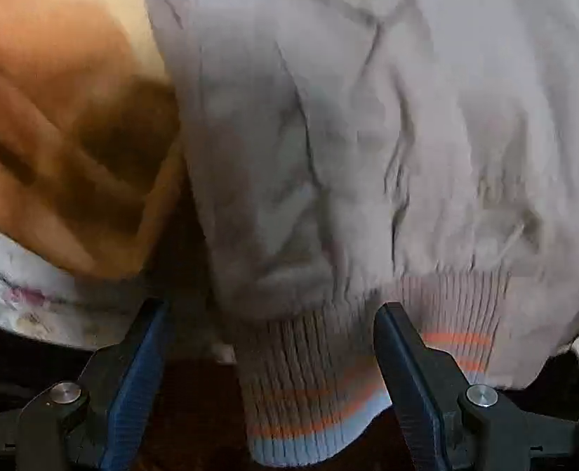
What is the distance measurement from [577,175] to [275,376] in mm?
138

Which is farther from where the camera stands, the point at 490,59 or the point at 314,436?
the point at 490,59

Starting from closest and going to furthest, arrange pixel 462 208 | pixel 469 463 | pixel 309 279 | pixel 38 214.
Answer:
pixel 469 463
pixel 38 214
pixel 309 279
pixel 462 208

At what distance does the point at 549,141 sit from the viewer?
0.142 metres

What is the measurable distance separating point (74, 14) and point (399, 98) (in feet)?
0.349

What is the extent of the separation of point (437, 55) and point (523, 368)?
134 mm

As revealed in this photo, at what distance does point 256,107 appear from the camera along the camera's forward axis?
0.106m

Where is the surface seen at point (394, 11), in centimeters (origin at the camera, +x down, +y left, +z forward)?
(-7.0, -3.4, 12.2)

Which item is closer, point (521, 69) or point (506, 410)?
point (506, 410)

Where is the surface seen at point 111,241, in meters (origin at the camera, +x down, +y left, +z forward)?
(0.002, 0.048, 0.111)

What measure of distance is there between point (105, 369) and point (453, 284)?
118 mm

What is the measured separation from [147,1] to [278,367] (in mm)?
115

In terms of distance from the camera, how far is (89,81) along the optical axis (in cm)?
11.5

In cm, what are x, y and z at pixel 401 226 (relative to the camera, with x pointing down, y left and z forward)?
(-0.3, -3.5, 13.3)

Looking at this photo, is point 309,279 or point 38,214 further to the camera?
point 309,279

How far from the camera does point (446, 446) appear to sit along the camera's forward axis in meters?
0.070

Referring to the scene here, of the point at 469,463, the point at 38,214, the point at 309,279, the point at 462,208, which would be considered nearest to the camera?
the point at 469,463

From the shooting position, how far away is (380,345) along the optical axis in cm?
11.2

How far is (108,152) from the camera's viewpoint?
0.387 feet

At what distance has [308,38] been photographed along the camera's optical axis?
115 mm

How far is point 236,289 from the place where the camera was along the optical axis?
0.359 feet

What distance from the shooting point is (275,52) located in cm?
10.8

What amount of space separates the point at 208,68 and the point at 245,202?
0.036 metres
